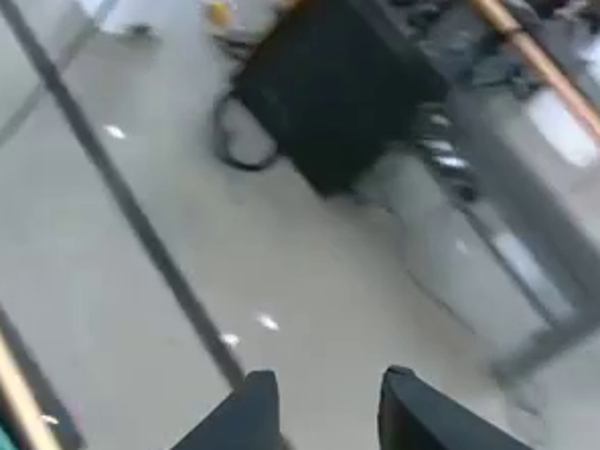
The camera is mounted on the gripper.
Can you see whether pixel [76, 246] or pixel [570, 207] is farther from the camera?
pixel [570, 207]
What's the depth of pixel [481, 315] in this frame, in feet? A rough figure will do. Digits only.
9
Now find how far pixel [144, 124] is from pixel [481, 315]. Give it in feet. A rough figure will do. Digits only.
5
How far does the camera sit from pixel [351, 134], in feet? A rough figure will do. Digits only.
7
What's the z-distance of pixel [497, 104] from the camera, in feet? A rough figure will do. Digits only.
9
Need depth of pixel [144, 124] from the camera. Give it in feet. A rough figure will do. Digits only.
7
How far away does pixel [392, 57] sit from the point where this was shot, in feet? A rough figure will do. Digits only.
7
Say how far pixel [351, 134] is from pixel [76, 246]. Give it in feet. A rough figure will do. Digits only.
3
